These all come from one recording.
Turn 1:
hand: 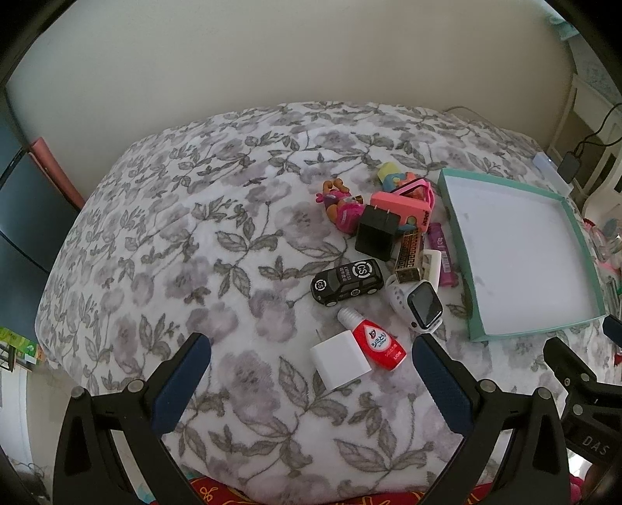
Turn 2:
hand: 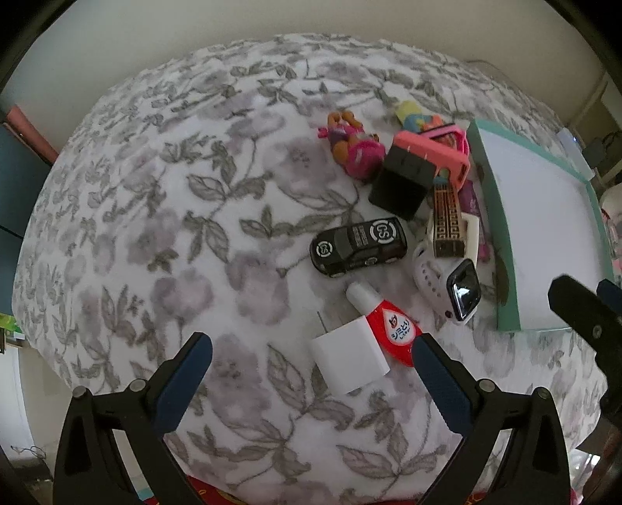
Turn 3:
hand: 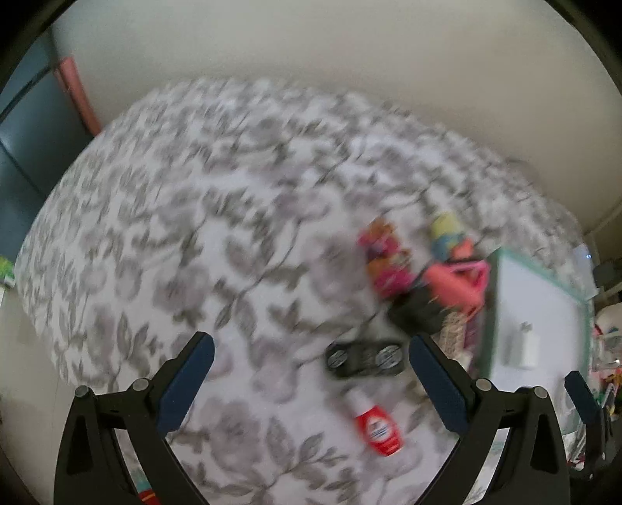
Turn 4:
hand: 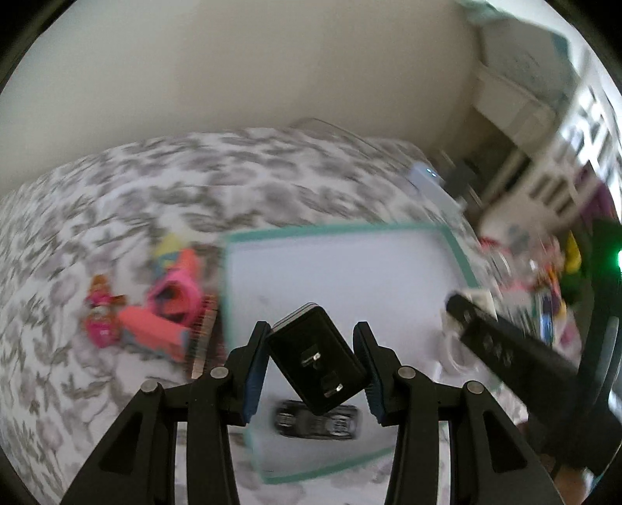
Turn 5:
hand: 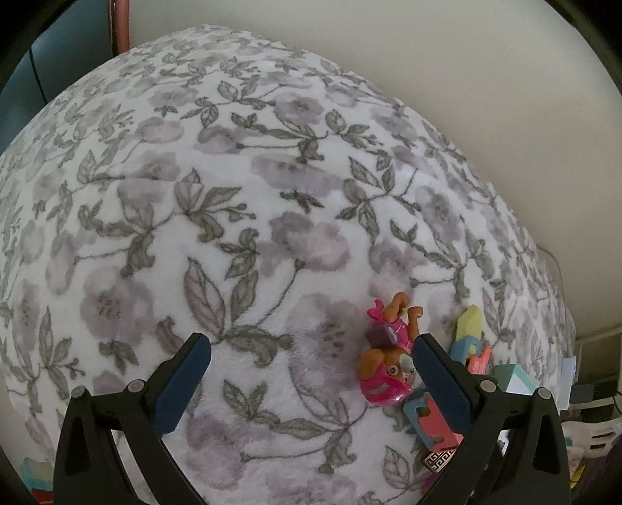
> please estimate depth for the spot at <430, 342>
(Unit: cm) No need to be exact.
Approximately 9 centimeters
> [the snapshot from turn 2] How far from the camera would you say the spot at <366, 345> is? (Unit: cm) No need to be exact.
Approximately 14 centimeters
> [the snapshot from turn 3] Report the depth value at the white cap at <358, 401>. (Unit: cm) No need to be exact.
Approximately 19 centimeters
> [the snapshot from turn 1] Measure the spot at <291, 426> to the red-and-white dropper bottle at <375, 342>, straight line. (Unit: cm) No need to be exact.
Approximately 11 centimeters
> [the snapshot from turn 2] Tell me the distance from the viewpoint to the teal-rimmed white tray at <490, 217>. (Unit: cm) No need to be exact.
Approximately 18 centimeters
